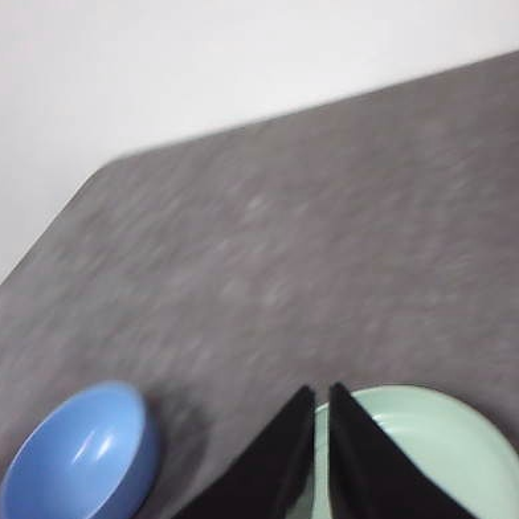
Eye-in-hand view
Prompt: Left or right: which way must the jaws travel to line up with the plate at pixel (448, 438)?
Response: right

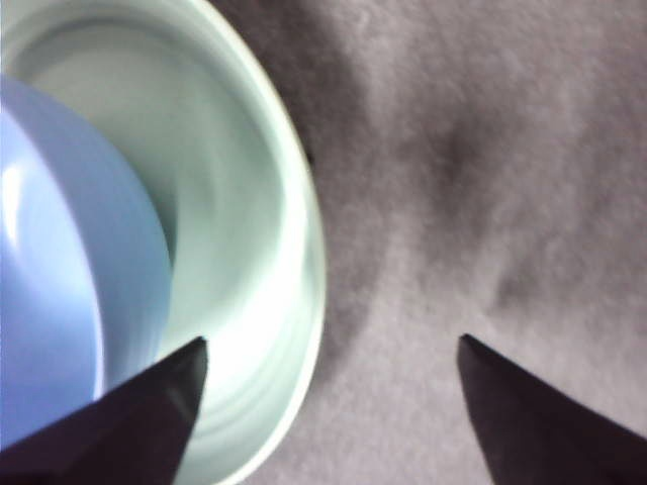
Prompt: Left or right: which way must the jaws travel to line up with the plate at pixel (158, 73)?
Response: left

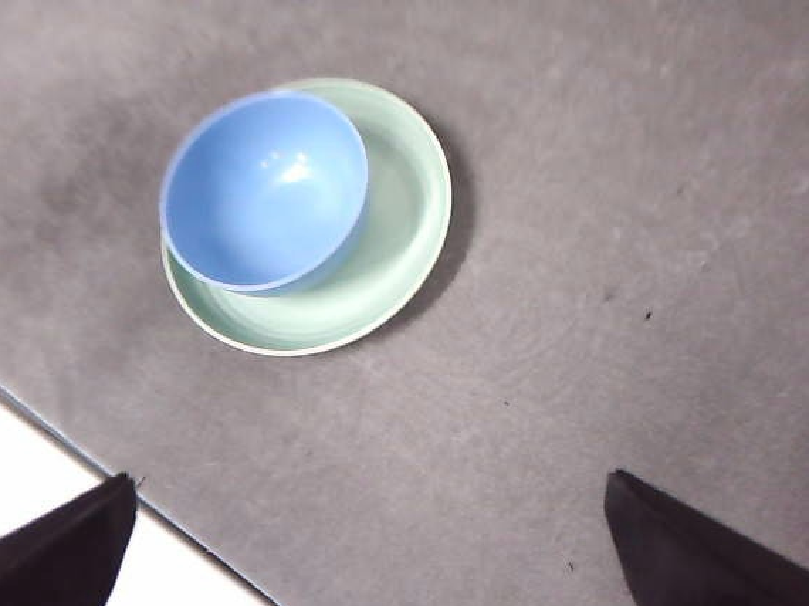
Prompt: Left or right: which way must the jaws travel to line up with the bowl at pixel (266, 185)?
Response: left

